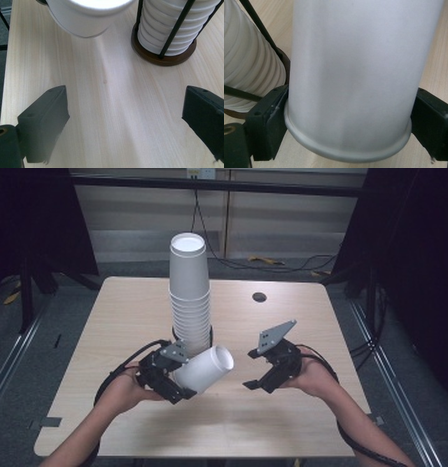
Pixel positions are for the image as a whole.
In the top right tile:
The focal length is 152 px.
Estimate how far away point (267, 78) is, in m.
0.158
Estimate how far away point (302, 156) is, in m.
0.183
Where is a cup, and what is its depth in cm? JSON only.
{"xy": [355, 76], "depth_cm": 5.6}
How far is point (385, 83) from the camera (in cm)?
5.7
